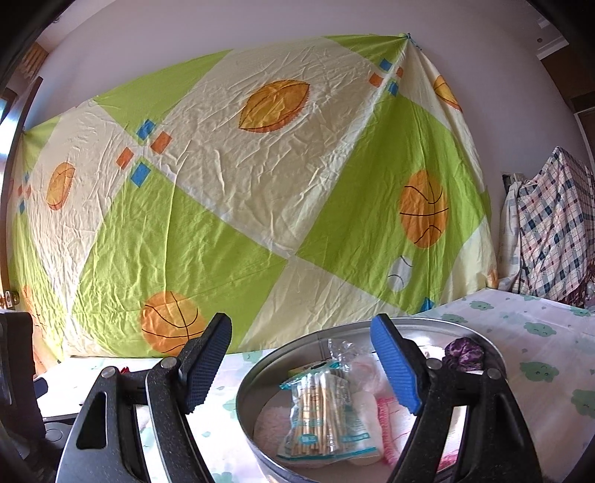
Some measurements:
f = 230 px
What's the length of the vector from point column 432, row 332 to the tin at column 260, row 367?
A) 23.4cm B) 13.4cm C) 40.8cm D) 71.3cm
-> A
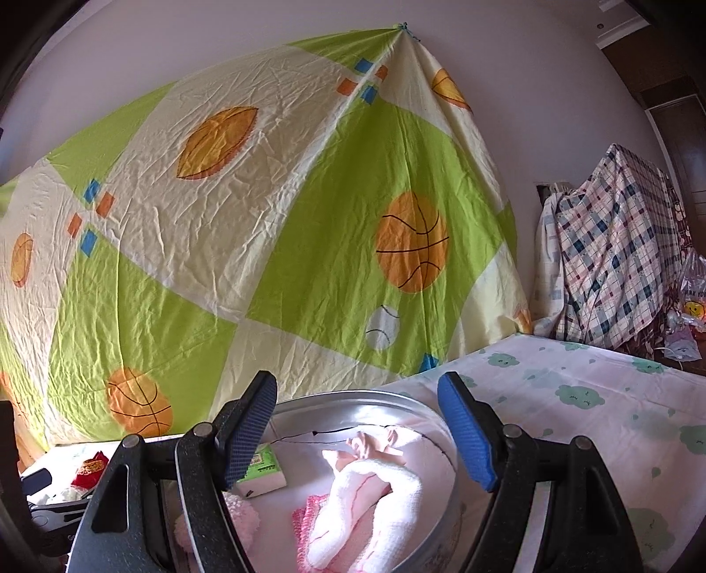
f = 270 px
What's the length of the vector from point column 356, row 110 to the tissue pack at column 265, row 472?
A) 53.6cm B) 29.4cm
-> A
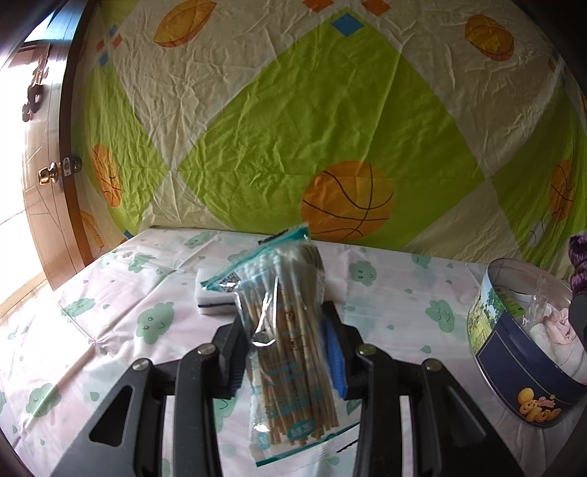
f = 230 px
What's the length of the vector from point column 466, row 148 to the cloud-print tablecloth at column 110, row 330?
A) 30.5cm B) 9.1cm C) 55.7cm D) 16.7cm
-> C
